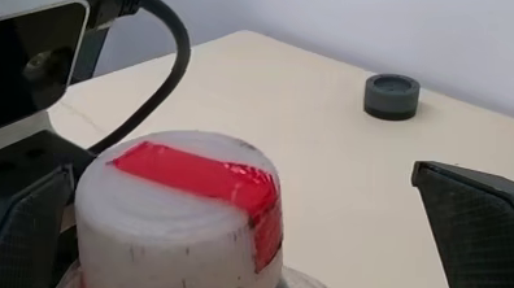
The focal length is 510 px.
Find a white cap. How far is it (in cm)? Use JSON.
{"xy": [179, 261], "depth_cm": 8.2}
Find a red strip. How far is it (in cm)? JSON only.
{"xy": [240, 184], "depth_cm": 9.0}
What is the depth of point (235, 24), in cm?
86.7
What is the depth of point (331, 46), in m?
0.76
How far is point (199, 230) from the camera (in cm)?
8.2
